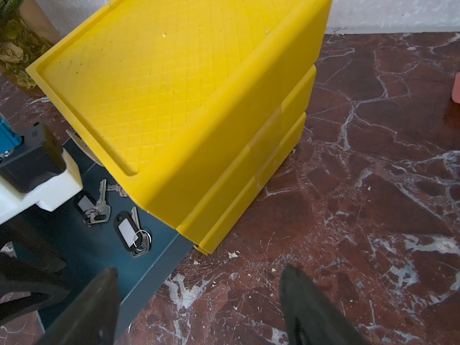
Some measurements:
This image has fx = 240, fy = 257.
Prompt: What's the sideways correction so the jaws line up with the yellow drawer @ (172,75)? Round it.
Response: Just about 2 cm to the left.

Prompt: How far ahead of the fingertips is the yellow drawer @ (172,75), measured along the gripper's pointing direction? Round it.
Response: 12 cm more.

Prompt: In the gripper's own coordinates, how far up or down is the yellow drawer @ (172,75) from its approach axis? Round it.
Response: You'd move 5 cm up.

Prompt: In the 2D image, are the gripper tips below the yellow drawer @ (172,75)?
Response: Yes.

